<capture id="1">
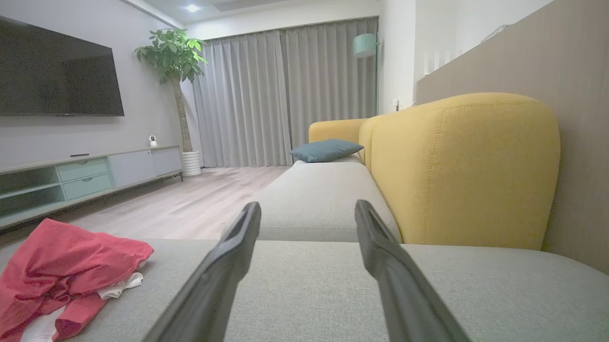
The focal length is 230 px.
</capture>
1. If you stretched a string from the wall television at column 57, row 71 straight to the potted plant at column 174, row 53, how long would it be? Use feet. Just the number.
5
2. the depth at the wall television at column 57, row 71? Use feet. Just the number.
6
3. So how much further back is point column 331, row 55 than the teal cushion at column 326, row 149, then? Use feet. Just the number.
6
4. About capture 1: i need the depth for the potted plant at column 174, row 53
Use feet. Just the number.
10
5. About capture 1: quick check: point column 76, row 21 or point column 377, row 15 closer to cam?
point column 76, row 21
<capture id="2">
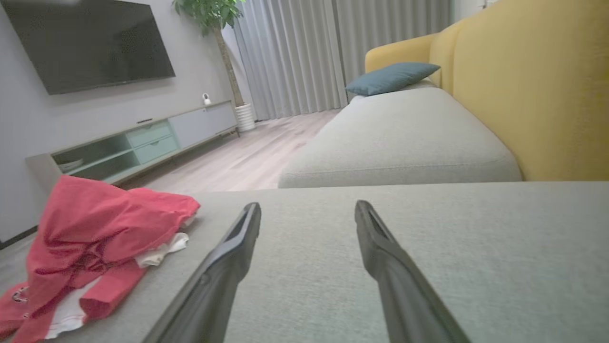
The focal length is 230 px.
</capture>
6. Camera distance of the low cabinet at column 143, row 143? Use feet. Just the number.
7
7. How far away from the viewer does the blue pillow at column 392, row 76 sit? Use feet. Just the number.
5
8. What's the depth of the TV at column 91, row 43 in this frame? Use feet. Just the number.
6
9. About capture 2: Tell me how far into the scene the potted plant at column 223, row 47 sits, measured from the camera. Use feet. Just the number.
11
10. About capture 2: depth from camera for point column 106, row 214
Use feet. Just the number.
1
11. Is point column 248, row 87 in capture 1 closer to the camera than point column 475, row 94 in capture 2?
No
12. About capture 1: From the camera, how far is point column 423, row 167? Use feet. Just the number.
2
